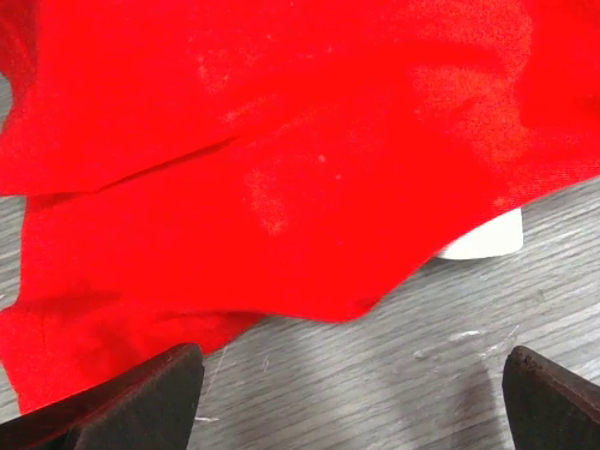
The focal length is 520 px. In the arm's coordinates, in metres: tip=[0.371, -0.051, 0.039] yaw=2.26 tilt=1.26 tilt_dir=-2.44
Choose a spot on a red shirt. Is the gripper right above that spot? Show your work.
Red shirt: at (336, 145)
Going straight down, the gripper lands at: (353, 378)
Offset right in the picture ≈ -0.004 m
Offset up in the picture ≈ 0.078 m
Picture right, in the arm's axes = (cos(yaw), sin(yaw)) = (cos(2.26), sin(2.26)) = (-0.636, 0.772)
Picture up, in the arm's axes = (-sin(yaw), cos(yaw)) = (-0.772, -0.636)
Move = offset right * picture right + offset up * picture up = -0.004 * (-0.636, 0.772) + 0.078 * (-0.772, -0.636) = (-0.058, -0.053) m
Target = tip + move = (0.371, -0.051) + (-0.058, -0.053) = (0.313, -0.104) m
Length of the move = sqrt((-0.058)^2 + (-0.053)^2) = 0.079 m
Lined up (within 0.02 m)? 0.079 >= 0.02, so no
